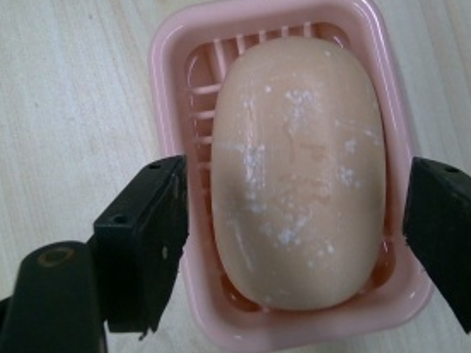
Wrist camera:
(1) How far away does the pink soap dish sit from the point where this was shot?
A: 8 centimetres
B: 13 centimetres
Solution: B
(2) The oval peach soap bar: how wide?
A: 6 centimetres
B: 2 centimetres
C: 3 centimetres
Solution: A
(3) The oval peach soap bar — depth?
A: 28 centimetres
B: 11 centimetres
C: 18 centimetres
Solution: B
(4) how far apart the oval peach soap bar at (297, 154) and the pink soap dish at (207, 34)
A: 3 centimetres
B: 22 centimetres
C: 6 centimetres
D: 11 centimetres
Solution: C
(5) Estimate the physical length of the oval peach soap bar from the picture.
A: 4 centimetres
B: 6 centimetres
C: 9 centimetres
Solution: C
